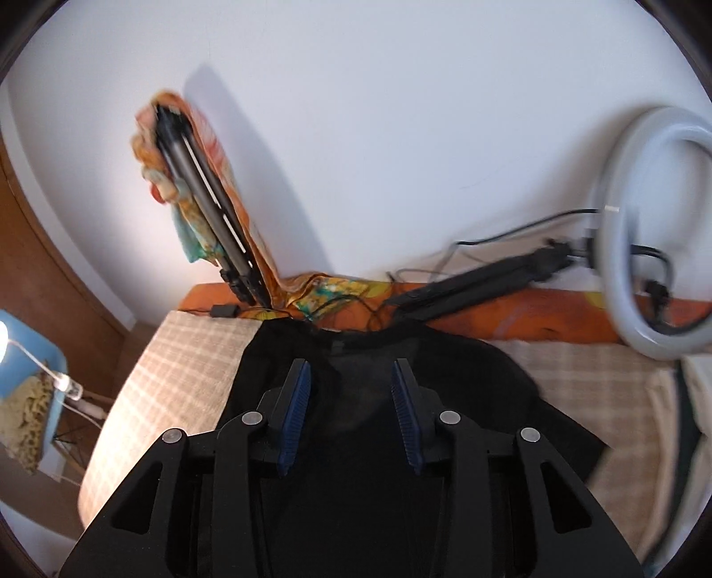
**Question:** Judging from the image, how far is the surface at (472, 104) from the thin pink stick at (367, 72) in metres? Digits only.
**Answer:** No thin pink stick in this image

**Question:** Which object has the greater depth, the surface at (376, 440) or the surface at (251, 229)?
**Answer:** surface at (251, 229)

**Question:** Tell me if the folded tripod at (208, 213) is nearer to the camera than 0.5 meters.
**Answer:** Yes

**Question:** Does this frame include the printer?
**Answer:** No

